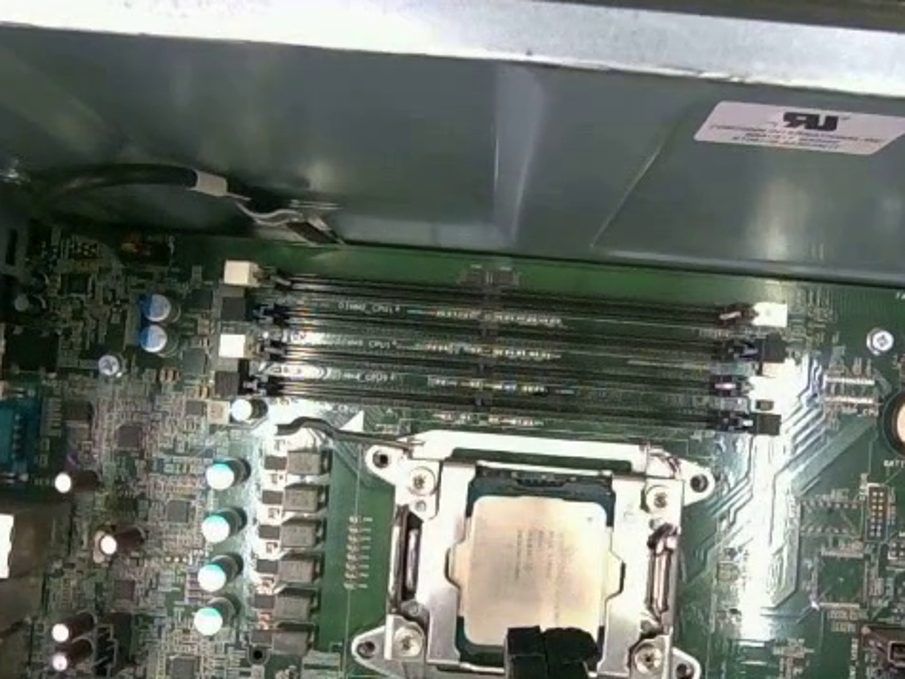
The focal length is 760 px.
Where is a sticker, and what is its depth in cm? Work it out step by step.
Location: (736, 122)
Edges: (705, 120), (896, 136)
Apparent span = sqrt((896 - 705)**2 + (136 - 120)**2) = 192 px
Actual span ~ 3.0 cm
Distance from the camera = focal length * actual span / apparent span = 760 * 3.0 / 192 = 11.9 cm
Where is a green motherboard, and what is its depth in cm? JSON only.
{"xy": [854, 516], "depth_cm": 22.5}
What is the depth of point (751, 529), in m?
0.224
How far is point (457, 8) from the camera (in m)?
0.076
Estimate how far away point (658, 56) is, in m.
0.076
